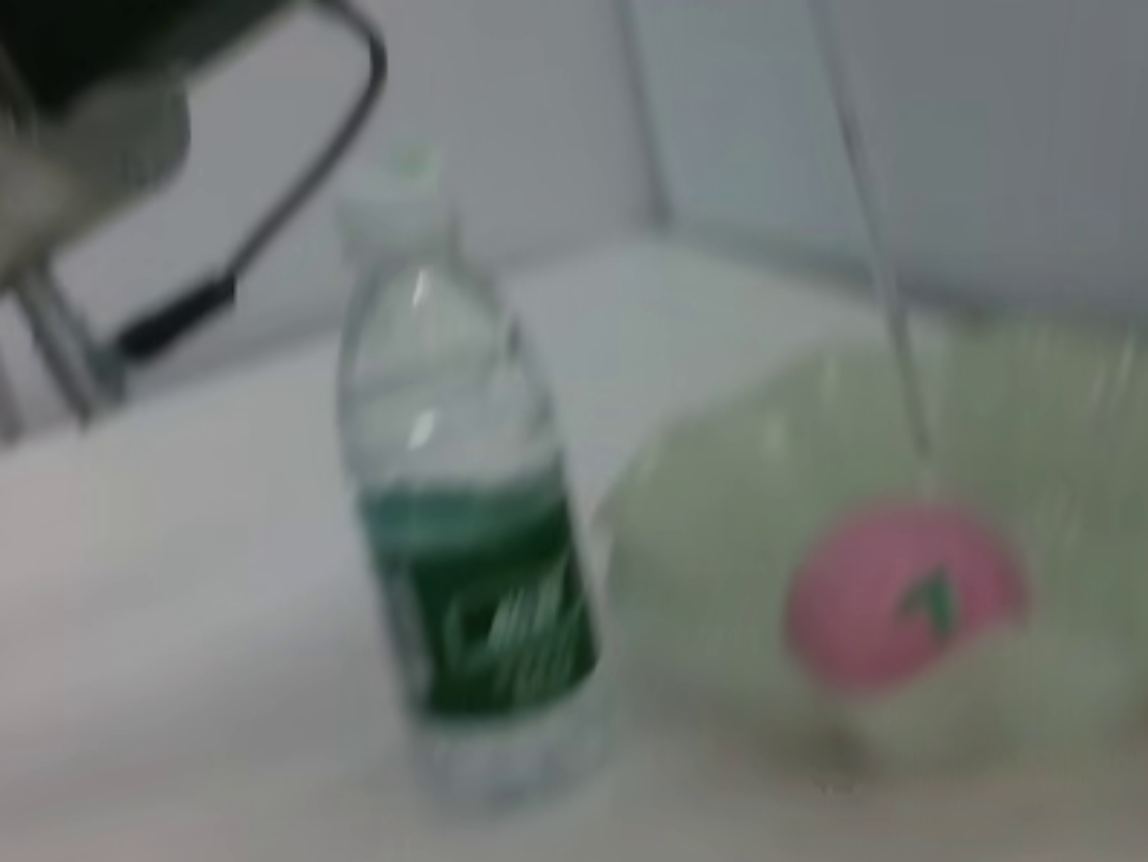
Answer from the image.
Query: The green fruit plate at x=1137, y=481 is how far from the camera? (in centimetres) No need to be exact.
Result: ~56 centimetres
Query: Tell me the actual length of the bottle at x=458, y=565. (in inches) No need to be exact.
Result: ~7 inches
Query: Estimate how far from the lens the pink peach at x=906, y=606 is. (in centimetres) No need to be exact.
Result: ~47 centimetres
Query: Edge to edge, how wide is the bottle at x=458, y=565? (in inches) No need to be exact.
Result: ~2 inches
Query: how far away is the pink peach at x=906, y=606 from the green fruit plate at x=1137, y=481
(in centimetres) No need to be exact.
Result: ~14 centimetres
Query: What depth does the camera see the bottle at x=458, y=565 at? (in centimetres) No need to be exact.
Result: ~47 centimetres
